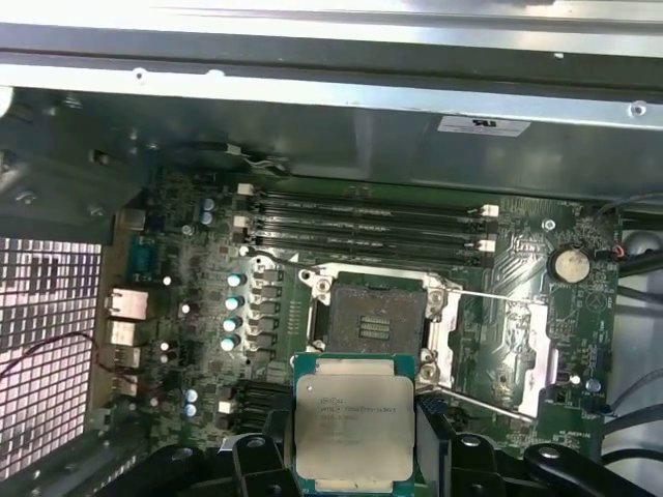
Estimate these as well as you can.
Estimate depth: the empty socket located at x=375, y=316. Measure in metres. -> 0.259 metres.
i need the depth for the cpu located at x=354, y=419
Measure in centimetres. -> 14.9 centimetres.
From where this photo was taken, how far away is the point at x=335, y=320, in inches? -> 10.3 inches.
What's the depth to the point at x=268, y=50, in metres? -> 0.115 metres.
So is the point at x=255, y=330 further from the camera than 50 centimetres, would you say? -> No.
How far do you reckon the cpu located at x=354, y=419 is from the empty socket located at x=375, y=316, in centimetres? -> 11.3 centimetres.
